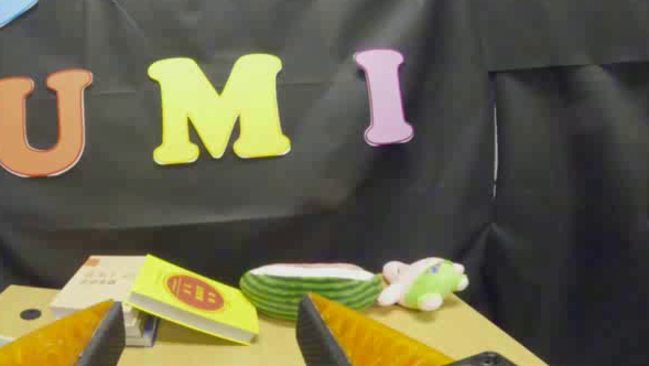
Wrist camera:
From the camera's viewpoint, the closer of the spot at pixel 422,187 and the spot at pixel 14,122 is the spot at pixel 14,122.
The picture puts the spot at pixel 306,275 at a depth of 69 cm.
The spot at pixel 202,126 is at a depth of 81 cm.
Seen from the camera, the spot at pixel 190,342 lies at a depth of 62 cm.
